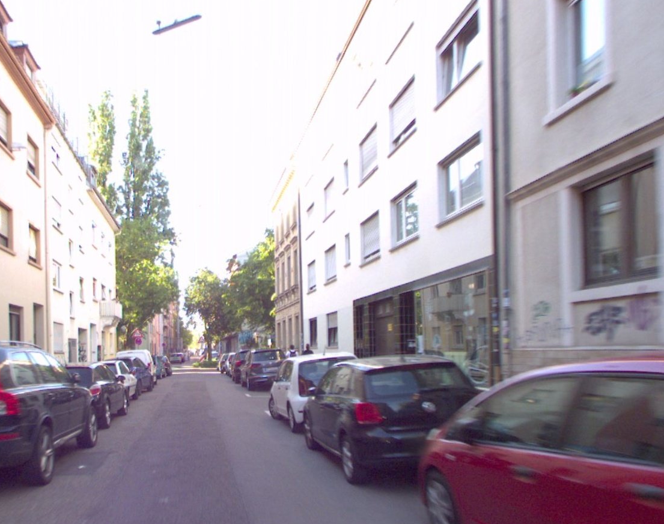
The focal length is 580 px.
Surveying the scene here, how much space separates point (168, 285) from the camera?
5572cm

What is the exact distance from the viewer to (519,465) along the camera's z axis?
384cm

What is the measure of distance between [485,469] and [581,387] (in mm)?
973

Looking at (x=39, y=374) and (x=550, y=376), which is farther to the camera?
(x=39, y=374)

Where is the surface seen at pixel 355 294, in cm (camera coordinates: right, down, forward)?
(65, 120, 2169)

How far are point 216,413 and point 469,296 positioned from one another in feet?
20.5

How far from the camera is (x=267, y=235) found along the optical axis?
4826 cm

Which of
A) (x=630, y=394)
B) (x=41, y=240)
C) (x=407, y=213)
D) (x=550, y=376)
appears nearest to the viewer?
(x=630, y=394)

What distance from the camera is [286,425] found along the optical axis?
39.0 ft

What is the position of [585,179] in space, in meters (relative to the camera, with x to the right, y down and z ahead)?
(3.52, -1.10, 10.07)

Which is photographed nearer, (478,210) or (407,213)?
(478,210)

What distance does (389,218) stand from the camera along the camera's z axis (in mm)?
18355

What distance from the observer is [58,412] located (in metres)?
6.90

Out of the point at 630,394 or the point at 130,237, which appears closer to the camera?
the point at 630,394

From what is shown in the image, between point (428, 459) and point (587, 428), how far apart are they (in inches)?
70.0

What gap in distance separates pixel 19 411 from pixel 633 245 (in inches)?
326

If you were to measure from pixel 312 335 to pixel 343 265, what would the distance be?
290 inches

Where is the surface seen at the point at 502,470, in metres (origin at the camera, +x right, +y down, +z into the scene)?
(1.06, 1.35, 4.03)

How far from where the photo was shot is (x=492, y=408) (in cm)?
436

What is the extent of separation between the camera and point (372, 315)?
20.1 metres

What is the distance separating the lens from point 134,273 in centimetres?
5367

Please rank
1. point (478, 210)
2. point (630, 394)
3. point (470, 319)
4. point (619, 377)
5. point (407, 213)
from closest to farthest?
point (619, 377) < point (630, 394) < point (478, 210) < point (470, 319) < point (407, 213)

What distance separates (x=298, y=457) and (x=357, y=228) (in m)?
13.9
